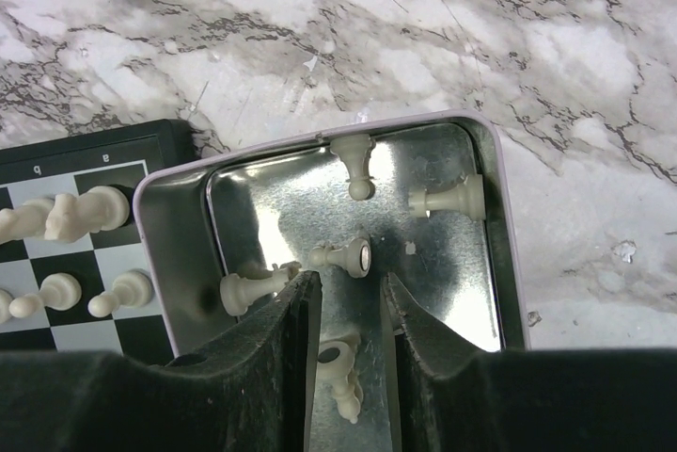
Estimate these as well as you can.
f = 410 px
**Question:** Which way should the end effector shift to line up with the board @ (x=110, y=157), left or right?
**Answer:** Pretty sure it's left.

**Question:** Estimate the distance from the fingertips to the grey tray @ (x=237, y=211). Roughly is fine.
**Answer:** Something like 6 cm.

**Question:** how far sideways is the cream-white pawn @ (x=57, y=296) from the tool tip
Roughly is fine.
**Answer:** 12 cm to the left, approximately.

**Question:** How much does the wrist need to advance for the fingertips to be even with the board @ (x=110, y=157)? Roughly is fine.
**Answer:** Around 4 cm to go.

